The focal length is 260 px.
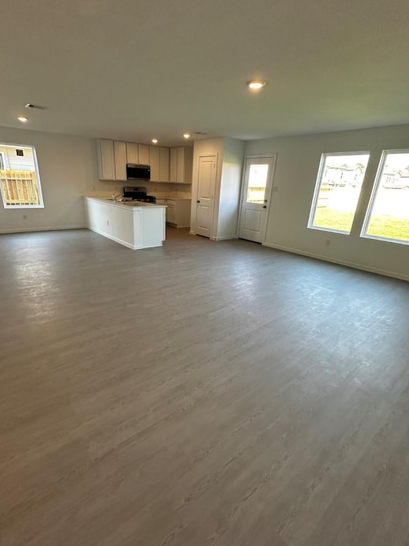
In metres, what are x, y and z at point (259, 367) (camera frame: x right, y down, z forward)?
(0.47, 0.82, 2.28)

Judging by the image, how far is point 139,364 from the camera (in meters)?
2.22

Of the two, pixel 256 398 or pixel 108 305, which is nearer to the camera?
pixel 256 398

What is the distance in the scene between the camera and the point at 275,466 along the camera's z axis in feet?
4.86

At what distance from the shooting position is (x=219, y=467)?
1.45 meters

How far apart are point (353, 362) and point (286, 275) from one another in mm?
2330

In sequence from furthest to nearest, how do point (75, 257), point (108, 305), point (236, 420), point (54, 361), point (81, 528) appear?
point (75, 257) → point (108, 305) → point (54, 361) → point (236, 420) → point (81, 528)

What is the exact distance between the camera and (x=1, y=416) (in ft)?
5.38

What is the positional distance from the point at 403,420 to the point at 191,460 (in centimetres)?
151

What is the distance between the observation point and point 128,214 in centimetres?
557

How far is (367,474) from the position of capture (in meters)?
1.49

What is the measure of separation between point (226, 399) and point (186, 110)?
13.3ft

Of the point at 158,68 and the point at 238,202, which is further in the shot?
the point at 238,202

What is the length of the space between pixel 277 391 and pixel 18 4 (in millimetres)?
3204

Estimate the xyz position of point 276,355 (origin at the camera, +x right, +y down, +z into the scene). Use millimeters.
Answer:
(663, 770, 2453)

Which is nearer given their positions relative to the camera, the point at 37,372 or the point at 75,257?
the point at 37,372

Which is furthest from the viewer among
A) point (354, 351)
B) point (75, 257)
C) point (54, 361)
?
point (75, 257)

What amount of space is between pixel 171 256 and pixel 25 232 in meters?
4.27

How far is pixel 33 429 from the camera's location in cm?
158

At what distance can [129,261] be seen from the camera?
4.90 metres

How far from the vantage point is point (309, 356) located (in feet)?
8.10

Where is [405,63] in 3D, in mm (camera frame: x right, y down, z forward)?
(1714, -1787, 2363)

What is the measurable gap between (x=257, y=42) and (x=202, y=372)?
103 inches
